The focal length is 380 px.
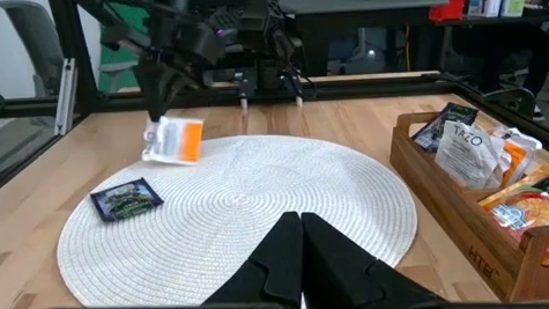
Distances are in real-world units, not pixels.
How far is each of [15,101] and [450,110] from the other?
2.610 feet

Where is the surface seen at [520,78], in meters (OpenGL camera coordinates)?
(1.809, 0.560, -2.783)

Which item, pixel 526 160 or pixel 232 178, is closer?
pixel 526 160

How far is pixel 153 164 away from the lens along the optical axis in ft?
1.699

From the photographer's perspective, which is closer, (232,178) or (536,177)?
(536,177)

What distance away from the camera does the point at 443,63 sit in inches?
113.66

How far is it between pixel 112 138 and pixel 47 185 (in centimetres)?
15.8

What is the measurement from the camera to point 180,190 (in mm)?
453

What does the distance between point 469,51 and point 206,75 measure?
2.591 m

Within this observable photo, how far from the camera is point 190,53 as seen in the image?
50.6 centimetres

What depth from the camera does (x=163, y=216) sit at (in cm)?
40.3

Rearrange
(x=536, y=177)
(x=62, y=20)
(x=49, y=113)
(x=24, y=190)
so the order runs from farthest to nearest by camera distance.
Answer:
(x=49, y=113)
(x=62, y=20)
(x=24, y=190)
(x=536, y=177)

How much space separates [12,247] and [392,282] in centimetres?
41.6

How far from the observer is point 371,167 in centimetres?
48.2

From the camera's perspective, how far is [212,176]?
1.576 ft

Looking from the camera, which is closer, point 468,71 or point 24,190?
point 24,190

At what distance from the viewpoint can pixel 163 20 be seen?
491mm

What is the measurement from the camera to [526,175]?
1.108 ft

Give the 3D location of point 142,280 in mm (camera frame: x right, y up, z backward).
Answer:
(-114, -109, -317)

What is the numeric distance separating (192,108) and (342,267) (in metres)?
0.701

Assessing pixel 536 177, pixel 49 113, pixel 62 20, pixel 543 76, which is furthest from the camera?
pixel 543 76

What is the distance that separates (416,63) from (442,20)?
952 millimetres

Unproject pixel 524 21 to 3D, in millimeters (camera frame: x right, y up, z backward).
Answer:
(1285, 684, -1955)
